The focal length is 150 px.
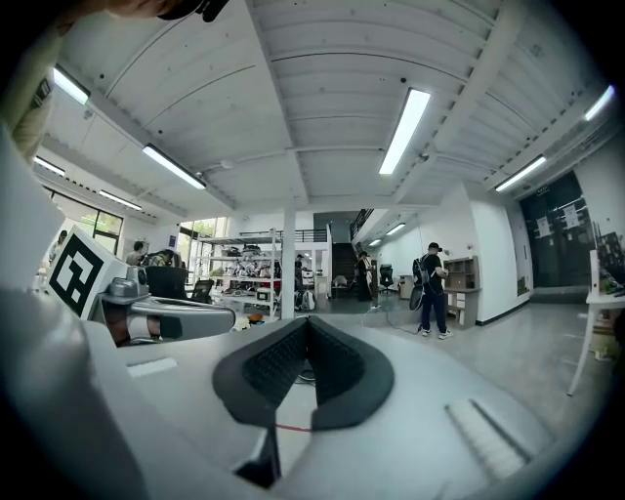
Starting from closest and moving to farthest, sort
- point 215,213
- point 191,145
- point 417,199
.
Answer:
point 191,145, point 417,199, point 215,213

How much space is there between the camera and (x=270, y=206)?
344.7cm

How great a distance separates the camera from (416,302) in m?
2.00

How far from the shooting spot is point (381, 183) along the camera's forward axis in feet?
8.83

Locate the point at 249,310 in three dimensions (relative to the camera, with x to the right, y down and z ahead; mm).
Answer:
(-1353, 1493, 3072)

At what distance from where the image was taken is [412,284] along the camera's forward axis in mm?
3631

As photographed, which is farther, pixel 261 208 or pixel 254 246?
pixel 261 208

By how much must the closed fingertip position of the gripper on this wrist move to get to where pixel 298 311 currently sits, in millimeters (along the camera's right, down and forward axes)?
(-231, 1437, 3031)

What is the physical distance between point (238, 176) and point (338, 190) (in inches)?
80.62

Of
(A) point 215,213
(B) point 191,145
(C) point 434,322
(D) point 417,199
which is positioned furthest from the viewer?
(A) point 215,213

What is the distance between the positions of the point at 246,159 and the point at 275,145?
1.890ft

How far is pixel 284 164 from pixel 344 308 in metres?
3.34

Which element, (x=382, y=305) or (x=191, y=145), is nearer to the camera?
(x=191, y=145)

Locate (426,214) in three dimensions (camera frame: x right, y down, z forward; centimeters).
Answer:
(320.4, -82.8, 337.5)

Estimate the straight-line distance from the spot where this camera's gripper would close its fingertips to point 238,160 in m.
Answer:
2.65

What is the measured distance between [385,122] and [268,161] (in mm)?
1796

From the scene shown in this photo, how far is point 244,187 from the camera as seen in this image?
286.4 centimetres

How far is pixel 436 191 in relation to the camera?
2.68 m

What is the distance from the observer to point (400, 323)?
2.58 m

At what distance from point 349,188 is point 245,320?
123.42 inches

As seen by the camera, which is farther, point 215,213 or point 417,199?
point 215,213

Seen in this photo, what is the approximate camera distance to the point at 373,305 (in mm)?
3509

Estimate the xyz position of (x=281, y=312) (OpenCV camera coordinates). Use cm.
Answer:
(-56.3, 141.8, 287.1)

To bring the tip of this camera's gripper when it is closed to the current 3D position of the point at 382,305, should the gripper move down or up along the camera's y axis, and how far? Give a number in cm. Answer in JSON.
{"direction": "down", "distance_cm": 150.2}

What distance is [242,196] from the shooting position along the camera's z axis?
10.621ft

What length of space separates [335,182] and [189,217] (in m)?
4.22

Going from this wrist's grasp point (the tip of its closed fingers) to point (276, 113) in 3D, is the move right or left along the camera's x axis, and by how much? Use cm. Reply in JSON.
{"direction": "left", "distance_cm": 32.4}
